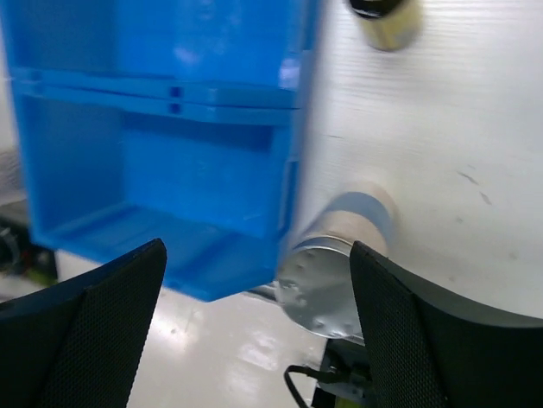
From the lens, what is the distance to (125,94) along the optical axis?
0.804 ft

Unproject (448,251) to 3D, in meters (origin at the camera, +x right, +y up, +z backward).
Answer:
(0.157, -0.043, -0.297)

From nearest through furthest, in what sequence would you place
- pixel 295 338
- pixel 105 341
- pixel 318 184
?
pixel 105 341
pixel 318 184
pixel 295 338

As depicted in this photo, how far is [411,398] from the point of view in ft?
0.277

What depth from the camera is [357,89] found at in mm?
288

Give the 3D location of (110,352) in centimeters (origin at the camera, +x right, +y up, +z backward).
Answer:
(-4.7, -4.3, -9.7)

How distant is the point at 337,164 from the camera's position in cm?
31.3

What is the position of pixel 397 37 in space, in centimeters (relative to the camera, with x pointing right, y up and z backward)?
(8.6, 11.3, -23.1)

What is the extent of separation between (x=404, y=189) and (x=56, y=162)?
12.98 inches

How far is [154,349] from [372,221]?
0.400m

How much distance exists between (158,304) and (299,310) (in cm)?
31.7

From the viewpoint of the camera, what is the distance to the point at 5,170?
1.029 ft

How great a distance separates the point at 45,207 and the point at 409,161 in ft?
1.125

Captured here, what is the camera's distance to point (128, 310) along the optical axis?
4.30 inches

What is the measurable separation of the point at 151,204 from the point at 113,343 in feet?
1.071

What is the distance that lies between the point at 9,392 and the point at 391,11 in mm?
209

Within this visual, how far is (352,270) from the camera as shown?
14.4 centimetres

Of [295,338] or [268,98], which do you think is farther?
[295,338]

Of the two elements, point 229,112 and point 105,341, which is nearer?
point 105,341

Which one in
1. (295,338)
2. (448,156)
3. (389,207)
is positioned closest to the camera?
(448,156)

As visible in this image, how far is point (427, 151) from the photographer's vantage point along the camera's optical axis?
0.281 m

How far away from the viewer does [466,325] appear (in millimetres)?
61

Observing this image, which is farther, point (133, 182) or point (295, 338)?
point (133, 182)
